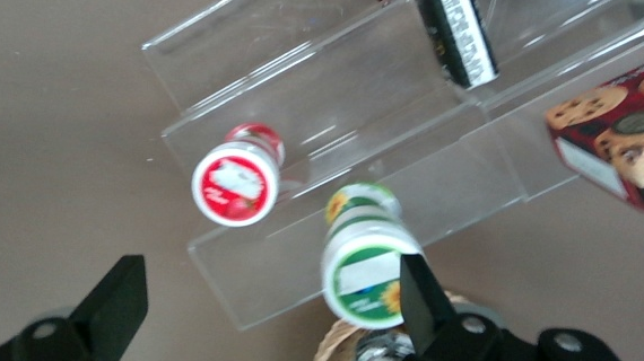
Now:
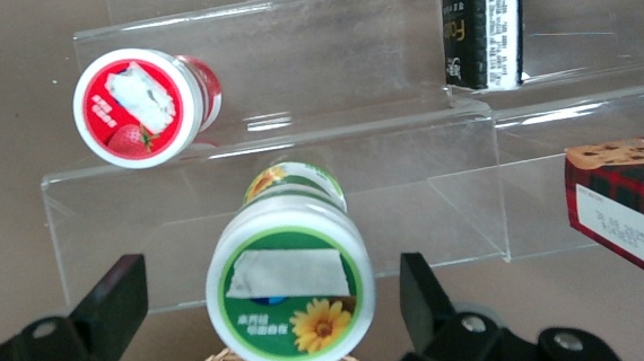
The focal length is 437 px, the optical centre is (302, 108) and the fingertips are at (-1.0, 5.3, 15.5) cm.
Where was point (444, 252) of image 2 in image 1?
[476, 210]
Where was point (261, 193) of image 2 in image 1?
[337, 220]
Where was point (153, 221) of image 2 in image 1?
[270, 250]
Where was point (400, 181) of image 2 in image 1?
[430, 171]
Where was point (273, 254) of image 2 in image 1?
[358, 264]
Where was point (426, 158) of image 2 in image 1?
[443, 151]
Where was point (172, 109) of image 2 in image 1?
[259, 180]
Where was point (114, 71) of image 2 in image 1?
[213, 169]
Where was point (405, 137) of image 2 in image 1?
[423, 141]
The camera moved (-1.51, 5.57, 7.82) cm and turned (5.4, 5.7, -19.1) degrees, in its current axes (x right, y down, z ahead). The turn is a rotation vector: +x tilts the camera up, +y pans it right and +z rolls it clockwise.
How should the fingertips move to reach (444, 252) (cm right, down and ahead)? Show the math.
Match in image 1: (476, 210)
Lens distortion: small
With the camera's turn undone = (476, 210) rotated by (-5.4, -5.7, 19.1) degrees = (384, 295)
Shift in x = 384 − 444 = -60 px
Pixels from centre = 384 − 302 = 82 px
Depth = (focal length × move right − pixels from centre × move ahead) / shift = (437 × (-1.51) − 82 × 7.82) / (-60) = (-659.87 − 641.24) / (-60) = -1301.11 / (-60) = 21.7 cm
Right of the camera = (x − centre x) × depth / focal length = (444 − 302) × 21.7 / 437 = 7.1 cm
Down from the camera = (y − centre y) × depth / focal length = (252 − 108) × 21.7 / 437 = 7.2 cm
From the fingertips = (right, down, depth) − fingertips = (7.1, 7.2, 21.7) − (-1.0, 5.3, 15.5) = (8.1, 1.9, 6.2) cm
Would the fingertips close on that exact spot? no
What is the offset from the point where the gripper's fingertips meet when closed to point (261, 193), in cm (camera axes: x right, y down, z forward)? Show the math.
Match in image 1: (337, 220)
Lens distortion: small
With the camera's turn undone = (337, 220) rotated by (-5.4, -5.7, 19.1) degrees = (248, 263)
Shift in y = 263 − 193 = 70 px
Pixels from centre = 263 − 108 = 155 px
Depth = (focal length × move down − pixels from centre × move ahead) / shift = (437 × 5.57 − 155 × 7.82) / 70 = (2434.09 − 1212.1) / 70 = 1221.99 / 70 = 17.5 cm
Right of the camera = (x − centre x) × depth / focal length = (261 − 302) × 17.5 / 437 = -1.6 cm
Down from the camera = (y − centre y) × depth / focal length = (193 − 108) × 17.5 / 437 = 3.4 cm
From the fingertips = (right, down, depth) − fingertips = (-1.6, 3.4, 17.5) − (-1.0, 5.3, 15.5) = (-0.6, -1.9, 2.0) cm
Would the fingertips close on that exact spot? no
